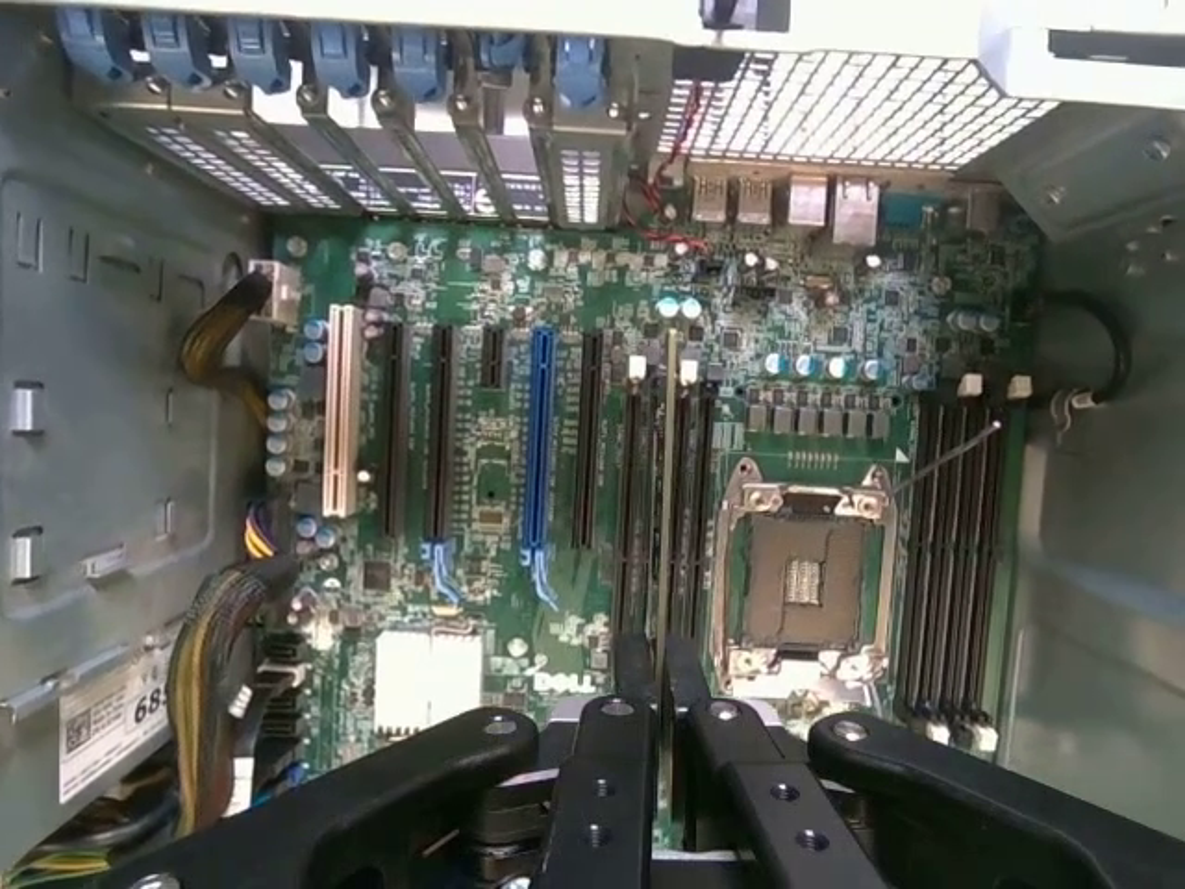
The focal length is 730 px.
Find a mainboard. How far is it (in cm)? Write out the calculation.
Position in the image: (548, 443)
Edge pixels: (270, 497), (1010, 465)
Size in pixels = sqrt((1010 - 270)**2 + (497 - 465)**2) = 741 px
Actual size ~ 30.8 cm
Distance = focal length * actual size / size in pixels = 730 * 30.8 / 741 = 30.3 cm
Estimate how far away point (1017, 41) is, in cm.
16.5
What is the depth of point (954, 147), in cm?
24.1
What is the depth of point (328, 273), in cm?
30.0
